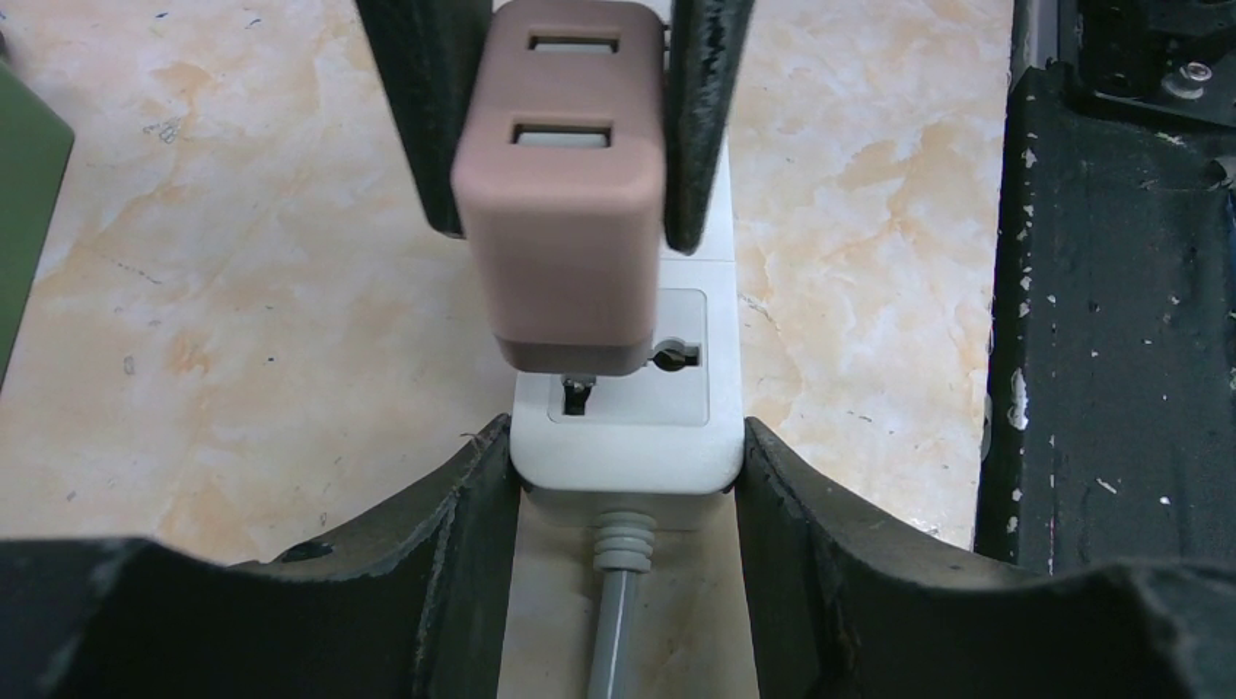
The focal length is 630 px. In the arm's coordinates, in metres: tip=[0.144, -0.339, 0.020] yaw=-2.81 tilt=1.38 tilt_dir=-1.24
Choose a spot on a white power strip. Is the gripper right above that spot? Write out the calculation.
White power strip: at (655, 437)
Going straight down, the gripper lands at: (628, 431)
Error right in the picture ≈ 0.006 m
Error up in the picture ≈ -0.010 m
Picture right, in the arm's axes = (cos(yaw), sin(yaw)) = (cos(-2.81), sin(-2.81)) = (-0.946, -0.326)
Picture up, in the arm's axes = (-sin(yaw), cos(yaw)) = (0.326, -0.946)
Move = error right × picture right + error up × picture up = 0.006 × (-0.946, -0.326) + (-0.010) × (0.326, -0.946) = (-0.009, 0.008) m
New position = tip + move = (0.144, -0.339) + (-0.009, 0.008) = (0.135, -0.331) m
Length of the move = √((-0.009)² + 0.008²) = 0.012 m
Lined up (within 0.02 m)? 0.012 < 0.02, so yes
